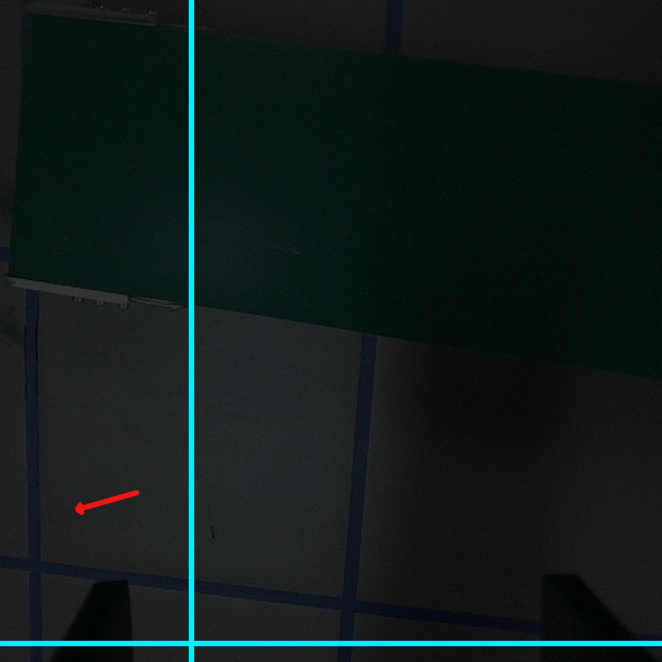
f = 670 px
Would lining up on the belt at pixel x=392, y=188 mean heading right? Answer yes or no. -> Yes.
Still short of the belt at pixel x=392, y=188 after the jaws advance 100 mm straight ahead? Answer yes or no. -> Yes.
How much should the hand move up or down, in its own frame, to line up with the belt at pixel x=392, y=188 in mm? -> 124 mm up.
